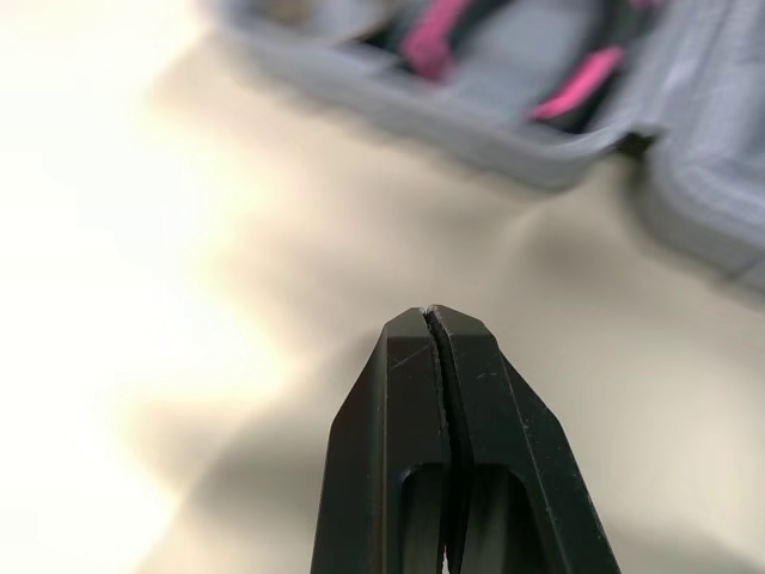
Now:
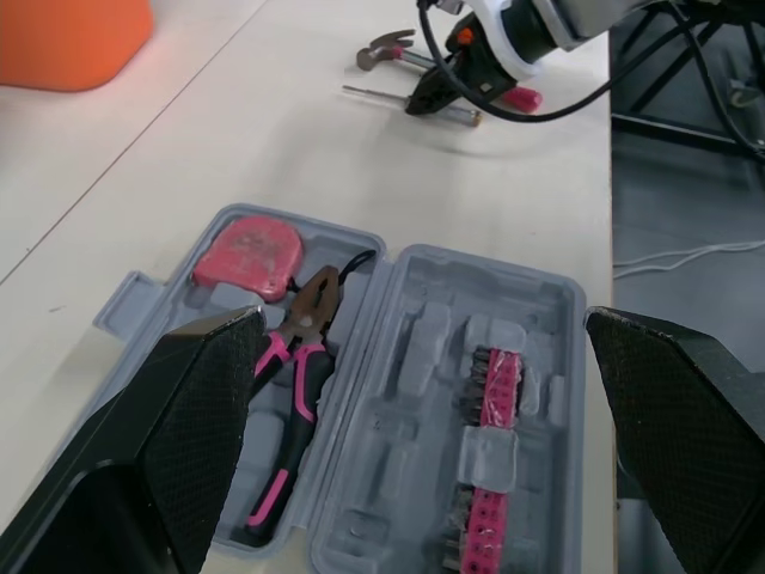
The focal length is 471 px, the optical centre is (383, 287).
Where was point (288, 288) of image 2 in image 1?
out of view
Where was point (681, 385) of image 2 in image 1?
on the gripper
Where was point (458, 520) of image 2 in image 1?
out of view
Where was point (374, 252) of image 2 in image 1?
out of view
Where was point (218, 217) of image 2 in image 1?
out of view
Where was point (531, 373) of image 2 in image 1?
out of view
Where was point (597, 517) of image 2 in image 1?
out of view
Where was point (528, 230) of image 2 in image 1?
out of view
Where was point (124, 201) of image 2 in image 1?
out of view
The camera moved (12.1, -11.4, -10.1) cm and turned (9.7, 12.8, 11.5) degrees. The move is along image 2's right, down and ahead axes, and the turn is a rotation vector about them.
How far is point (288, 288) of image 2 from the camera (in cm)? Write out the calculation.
Match in image 1: out of view, so can't triangulate
Depth by eye ≈ 29.6 cm
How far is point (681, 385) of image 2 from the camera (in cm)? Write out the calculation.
Match in image 1: it moves with the camera, so can't triangulate
Depth by eye ≈ 7.0 cm
